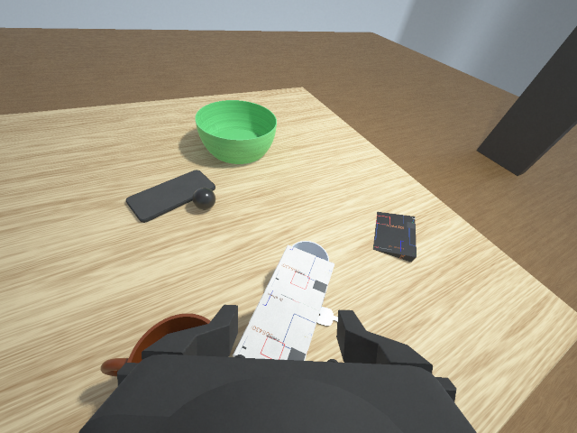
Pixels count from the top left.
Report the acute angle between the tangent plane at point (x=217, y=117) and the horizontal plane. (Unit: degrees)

Roughly 77 degrees.

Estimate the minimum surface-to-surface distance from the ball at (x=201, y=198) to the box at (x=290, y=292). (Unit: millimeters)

Roughly 199 millimeters.

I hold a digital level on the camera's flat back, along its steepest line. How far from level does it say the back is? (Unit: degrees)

Roughly 42 degrees.

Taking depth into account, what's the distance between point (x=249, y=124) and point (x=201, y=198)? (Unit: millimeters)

Roughly 295 millimeters.

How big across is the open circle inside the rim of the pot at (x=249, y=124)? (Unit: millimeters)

Roughly 170 millimeters.

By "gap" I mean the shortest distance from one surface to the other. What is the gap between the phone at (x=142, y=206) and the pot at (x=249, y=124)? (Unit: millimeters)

Roughly 50 millimeters.

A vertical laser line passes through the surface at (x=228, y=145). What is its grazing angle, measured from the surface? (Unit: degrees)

Roughly 4 degrees.

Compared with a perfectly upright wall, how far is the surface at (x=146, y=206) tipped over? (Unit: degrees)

Roughly 90 degrees.

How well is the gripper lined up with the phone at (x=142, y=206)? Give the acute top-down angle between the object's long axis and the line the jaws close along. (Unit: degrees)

Roughly 47 degrees.

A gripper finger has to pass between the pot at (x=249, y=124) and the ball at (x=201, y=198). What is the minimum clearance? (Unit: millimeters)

Roughly 102 millimeters.

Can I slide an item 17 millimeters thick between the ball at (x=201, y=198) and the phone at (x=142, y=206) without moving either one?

No.

